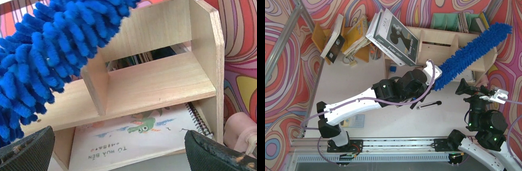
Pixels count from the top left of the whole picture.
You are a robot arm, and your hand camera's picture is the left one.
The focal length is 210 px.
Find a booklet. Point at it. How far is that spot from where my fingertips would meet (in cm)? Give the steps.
Where the fingertips would meet: at (119, 133), depth ≈ 14.9 cm
Booklet: at (132, 138), depth ≈ 44.7 cm
Forward = object depth - fingertip depth = 44.7 - 14.9 = 29.8 cm
Right of the fingertips ≈ 2.5 cm
Down from the fingertips ≈ 4.6 cm
Straight-line distance = √(forward² + right² + down²) = √(29.8² + 2.5² + 4.6²) = 30.3 cm
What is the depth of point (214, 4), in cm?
48.8
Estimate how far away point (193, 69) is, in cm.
38.1
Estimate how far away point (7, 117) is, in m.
0.152
